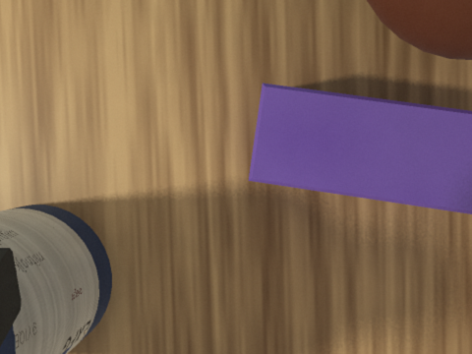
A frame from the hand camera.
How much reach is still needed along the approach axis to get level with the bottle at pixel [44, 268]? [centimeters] 6.2 cm
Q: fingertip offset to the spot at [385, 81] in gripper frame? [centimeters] Right by 4.4 cm; up by 0.5 cm; forward by 12.2 cm
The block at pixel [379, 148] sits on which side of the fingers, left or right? Right
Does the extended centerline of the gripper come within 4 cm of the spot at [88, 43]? Nope
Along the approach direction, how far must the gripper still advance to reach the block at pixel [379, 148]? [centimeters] 8.3 cm
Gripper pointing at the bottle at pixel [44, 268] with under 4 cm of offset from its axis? Nope
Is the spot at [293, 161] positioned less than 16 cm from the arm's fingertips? Yep
